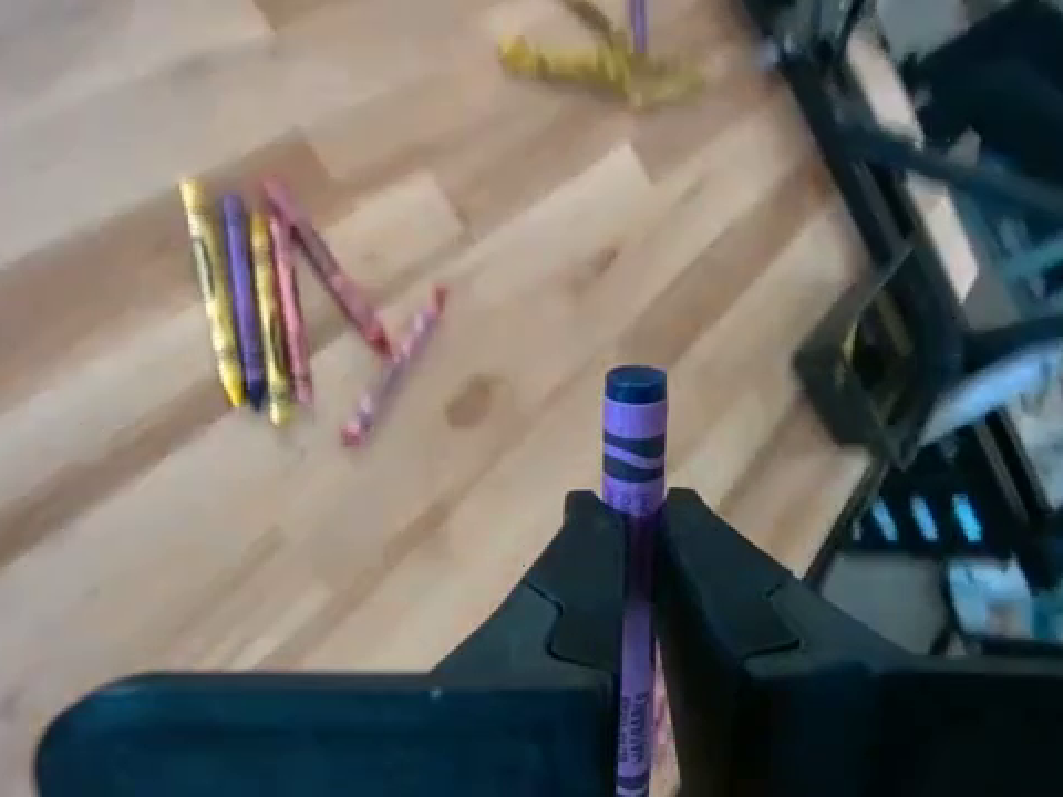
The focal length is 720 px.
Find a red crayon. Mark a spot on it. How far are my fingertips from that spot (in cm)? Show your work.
Where the fingertips would meet: pixel (631, 529), depth ≈ 11.0 cm
Red crayon: pixel (322, 257), depth ≈ 32.7 cm
Forward = object depth - fingertip depth = 32.7 - 11.0 = 21.7 cm
Right of the fingertips ≈ -12.1 cm
Down from the fingertips ≈ -8.6 cm
Total distance = √(forward² + right² + down²) = √(21.7² + (-12.1)² + (-8.6)²) = 26.3 cm
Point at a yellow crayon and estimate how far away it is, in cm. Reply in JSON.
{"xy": [273, 333], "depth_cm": 30.7}
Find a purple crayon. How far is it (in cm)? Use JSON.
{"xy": [636, 384], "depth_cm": 9.3}
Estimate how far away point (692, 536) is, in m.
0.088
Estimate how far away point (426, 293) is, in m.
0.359
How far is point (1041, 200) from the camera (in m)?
0.523
